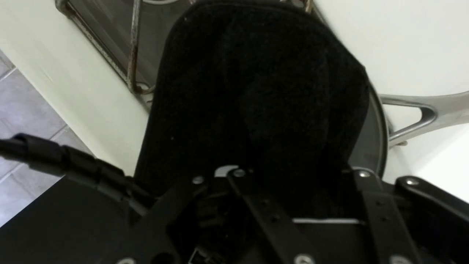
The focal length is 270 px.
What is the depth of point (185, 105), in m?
0.143
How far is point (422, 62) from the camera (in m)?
0.331
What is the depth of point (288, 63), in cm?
13.7
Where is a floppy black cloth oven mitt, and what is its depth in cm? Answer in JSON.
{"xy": [259, 107], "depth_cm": 14.3}
